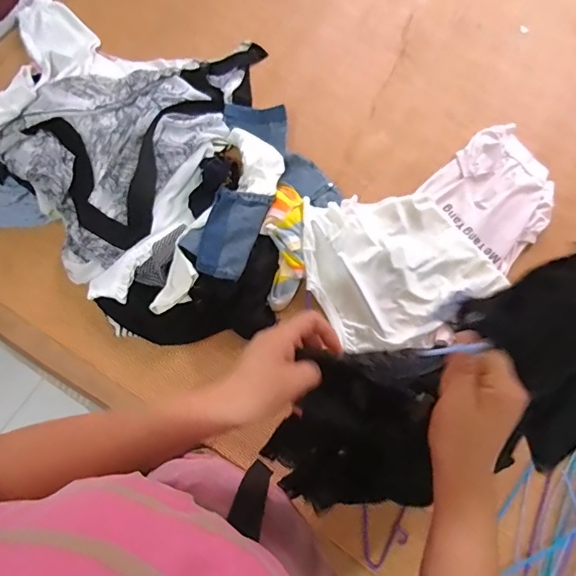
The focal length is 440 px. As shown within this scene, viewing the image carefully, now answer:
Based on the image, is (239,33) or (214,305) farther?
(239,33)

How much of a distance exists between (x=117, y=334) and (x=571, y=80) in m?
1.234

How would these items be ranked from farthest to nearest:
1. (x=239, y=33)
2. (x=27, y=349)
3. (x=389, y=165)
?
(x=239, y=33) → (x=389, y=165) → (x=27, y=349)

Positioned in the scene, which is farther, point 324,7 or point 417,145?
point 324,7

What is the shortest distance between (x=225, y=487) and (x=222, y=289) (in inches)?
19.38

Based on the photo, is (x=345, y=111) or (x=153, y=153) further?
(x=345, y=111)

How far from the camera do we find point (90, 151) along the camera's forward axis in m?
0.940

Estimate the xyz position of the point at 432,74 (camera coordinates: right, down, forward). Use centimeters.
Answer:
(36.2, -53.7, 111.7)

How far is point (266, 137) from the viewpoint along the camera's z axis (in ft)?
3.327

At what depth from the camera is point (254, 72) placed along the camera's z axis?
109.5 cm

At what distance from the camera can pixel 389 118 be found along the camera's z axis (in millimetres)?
1085

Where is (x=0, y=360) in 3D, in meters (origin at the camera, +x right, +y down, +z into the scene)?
(-1.011, 0.256, 1.532)

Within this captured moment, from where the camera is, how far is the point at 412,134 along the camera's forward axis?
107.3 cm

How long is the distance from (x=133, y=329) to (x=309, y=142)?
579mm

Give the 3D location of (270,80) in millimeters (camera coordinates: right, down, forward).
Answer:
(-42, -509, 1082)

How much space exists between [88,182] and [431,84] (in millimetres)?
852

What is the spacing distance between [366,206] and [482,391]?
2.291 ft

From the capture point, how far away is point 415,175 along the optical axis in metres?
1.039

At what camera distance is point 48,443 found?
35.2 cm

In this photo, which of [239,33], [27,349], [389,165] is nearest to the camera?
[27,349]

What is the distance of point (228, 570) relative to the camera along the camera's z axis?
247 millimetres

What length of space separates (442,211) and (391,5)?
605 mm

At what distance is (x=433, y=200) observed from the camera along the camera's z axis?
3.283 ft
